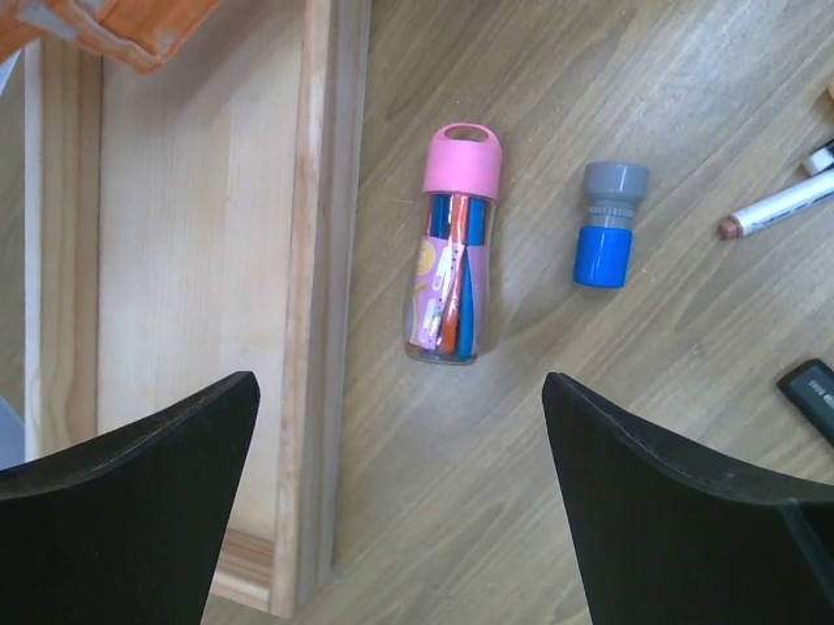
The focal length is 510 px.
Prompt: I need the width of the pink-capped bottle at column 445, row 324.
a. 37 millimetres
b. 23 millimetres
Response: a. 37 millimetres

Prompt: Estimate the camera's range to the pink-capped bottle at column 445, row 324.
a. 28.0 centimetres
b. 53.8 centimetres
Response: a. 28.0 centimetres

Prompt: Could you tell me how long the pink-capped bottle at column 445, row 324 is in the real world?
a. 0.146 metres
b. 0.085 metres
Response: a. 0.146 metres

